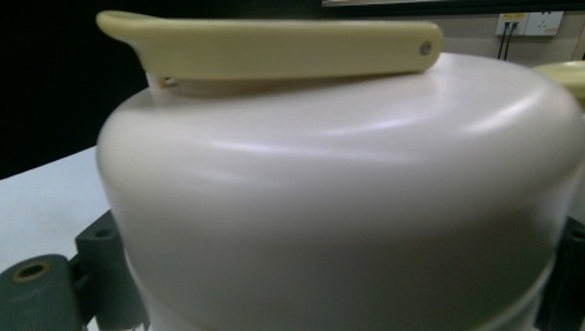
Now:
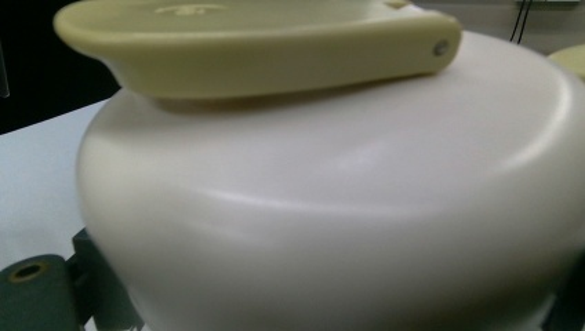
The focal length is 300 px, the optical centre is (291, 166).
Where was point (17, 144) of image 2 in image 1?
[48, 177]
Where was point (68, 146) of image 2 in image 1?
[96, 178]
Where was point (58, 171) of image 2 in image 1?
[90, 201]
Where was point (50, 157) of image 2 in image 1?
[81, 189]
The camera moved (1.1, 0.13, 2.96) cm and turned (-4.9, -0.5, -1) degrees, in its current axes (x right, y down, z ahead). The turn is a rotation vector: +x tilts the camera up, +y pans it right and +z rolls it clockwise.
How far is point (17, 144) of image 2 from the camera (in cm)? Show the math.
In image 1: (48, 177)
Lens distortion: small
Corrected for the turn = (48, 177) rotated by (4.9, 0.5, 1) degrees = (52, 147)
Shift in x = 52 - 17 = 35 px
Pixels from centre = 52 - 291 = -239 px
Depth = (focal length * move right - pixels from centre * move ahead) / shift = (300 * 1.1 - (-239) * 2.96) / 35 = (330 - (-707.44)) / 35 = 1037.44 / 35 = 29.6 cm
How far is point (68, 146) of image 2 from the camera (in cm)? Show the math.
In image 1: (96, 178)
Lens distortion: small
Corrected for the turn = (96, 178) rotated by (4.9, 0.5, 1) degrees = (100, 149)
Shift in x = 100 - 68 = 32 px
Pixels from centre = 100 - 291 = -191 px
Depth = (focal length * move right - pixels from centre * move ahead) / shift = (300 * 1.1 - (-191) * 2.96) / 32 = (330 - (-565.36)) / 32 = 895.36 / 32 = 28.0 cm
